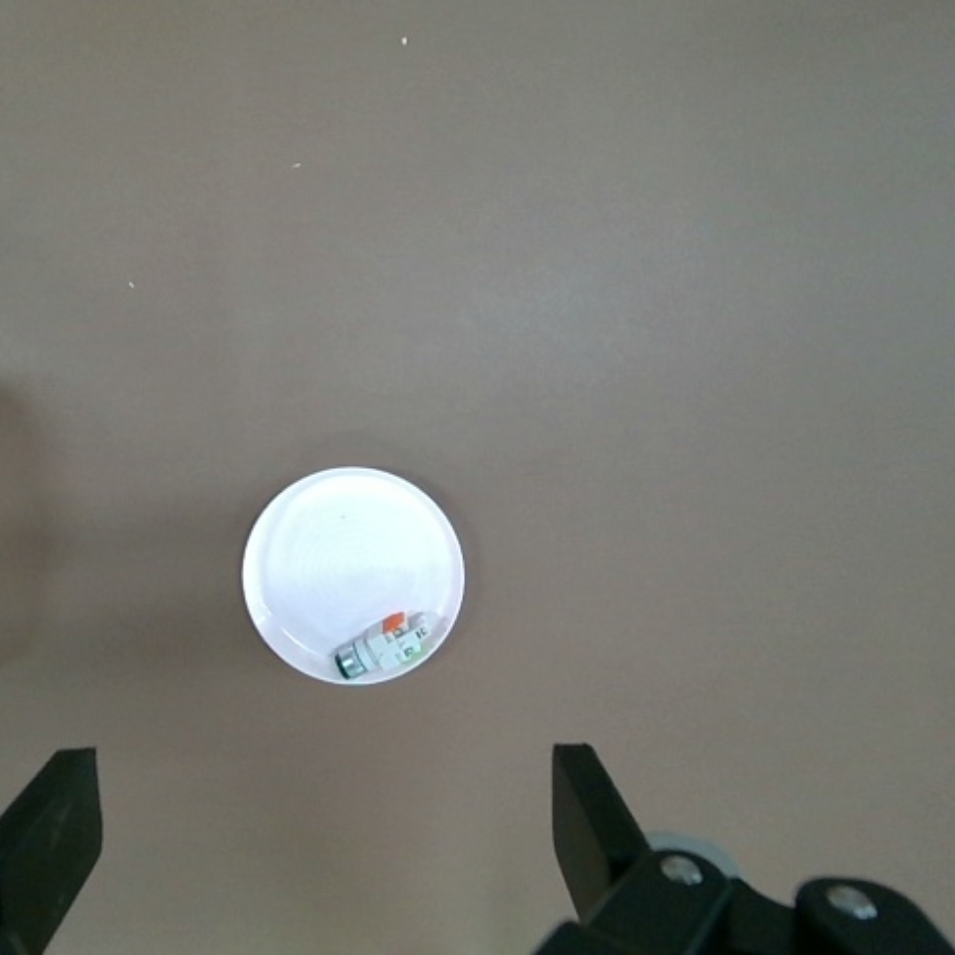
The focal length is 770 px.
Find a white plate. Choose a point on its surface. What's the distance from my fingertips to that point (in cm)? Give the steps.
Where the fingertips would meet: pixel (326, 760), depth ≈ 16.4 cm
White plate: pixel (353, 547), depth ≈ 65.1 cm
Forward = object depth - fingertip depth = 65.1 - 16.4 = 48.7 cm
Right of the fingertips ≈ -0.9 cm
Down from the fingertips ≈ -0.3 cm
Straight-line distance = sqrt(forward^2 + right^2 + down^2) = sqrt(48.7^2 + (-0.9)^2 + (-0.3)^2) = 48.7 cm
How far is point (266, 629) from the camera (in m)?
0.65
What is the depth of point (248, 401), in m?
0.65
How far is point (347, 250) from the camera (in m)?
0.63
